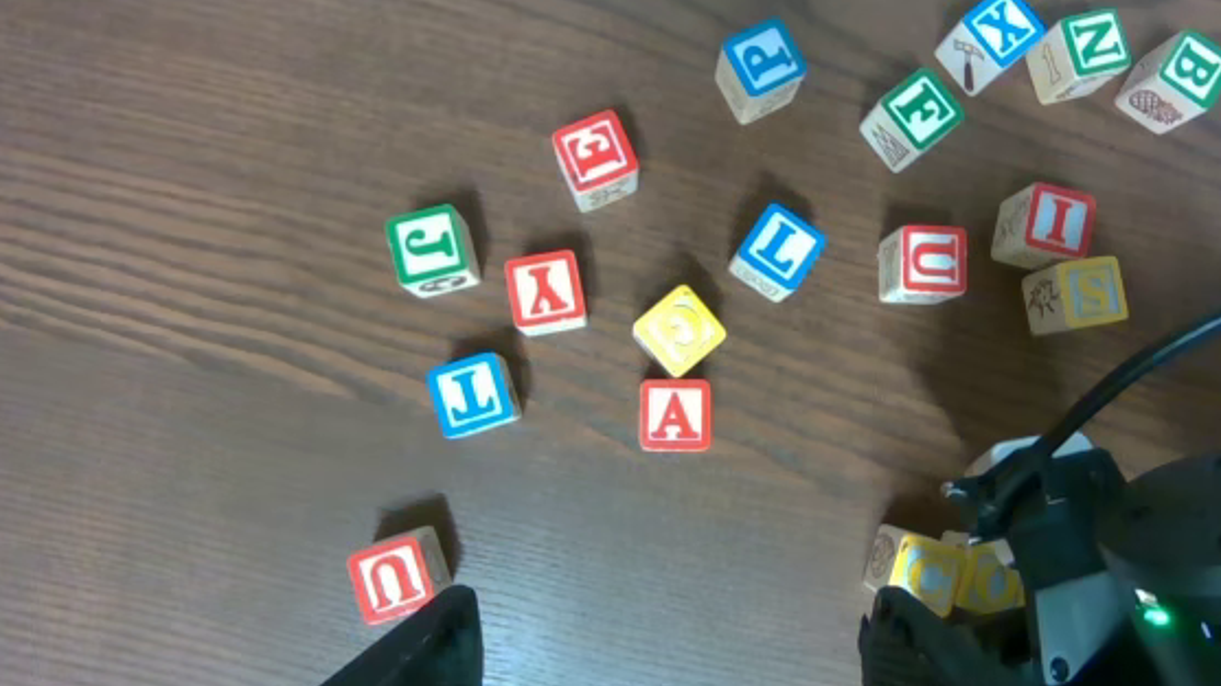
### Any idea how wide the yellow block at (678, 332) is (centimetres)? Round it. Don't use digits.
Three centimetres

